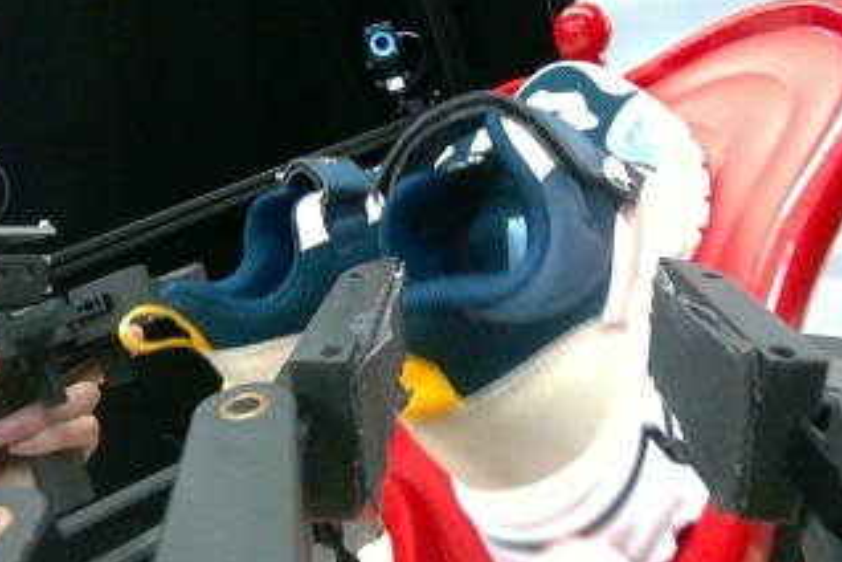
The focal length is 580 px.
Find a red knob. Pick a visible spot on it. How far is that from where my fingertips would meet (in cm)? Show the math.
Where the fingertips would meet: at (523, 303), depth: about 11.2 cm
Red knob: at (581, 27), depth: about 30.3 cm
Forward = object depth - fingertip depth = 30.3 - 11.2 = 19.1 cm
Right of the fingertips: about 4.5 cm
Down from the fingertips: about -13.4 cm
Straight-line distance = sqrt(forward^2 + right^2 + down^2) = sqrt(19.1^2 + 4.5^2 + (-13.4)^2) = 23.8 cm
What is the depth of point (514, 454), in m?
0.147
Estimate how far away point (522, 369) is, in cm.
14.0
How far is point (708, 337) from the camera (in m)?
0.078
